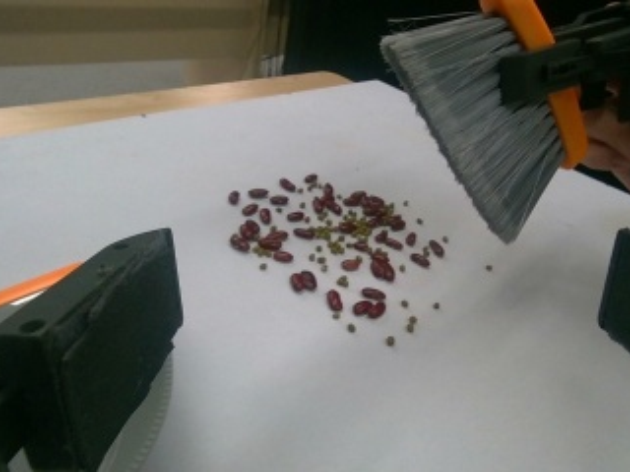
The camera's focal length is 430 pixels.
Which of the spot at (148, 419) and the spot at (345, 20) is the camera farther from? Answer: the spot at (345, 20)
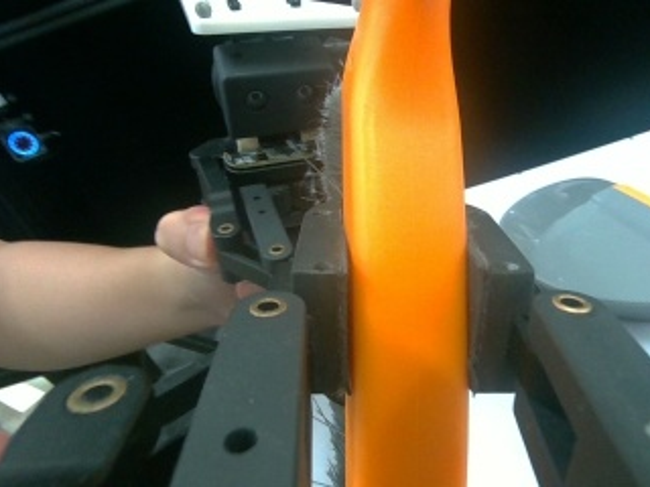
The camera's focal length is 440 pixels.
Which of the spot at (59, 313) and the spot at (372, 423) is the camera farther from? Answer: the spot at (59, 313)
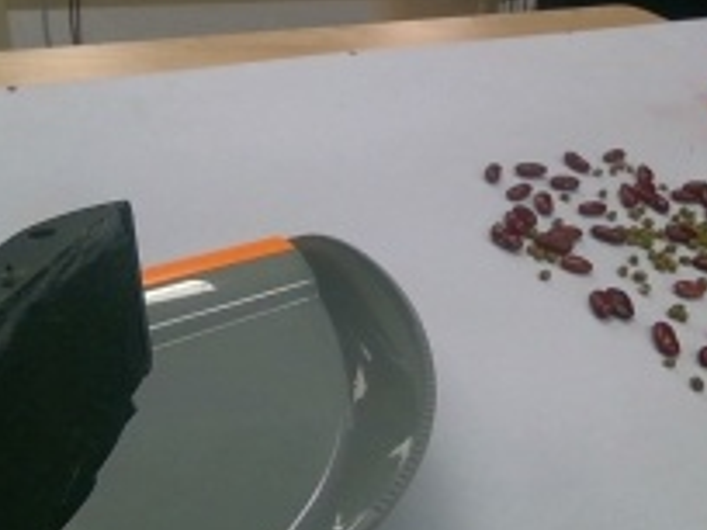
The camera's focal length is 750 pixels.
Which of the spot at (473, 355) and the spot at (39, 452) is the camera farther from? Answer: the spot at (473, 355)
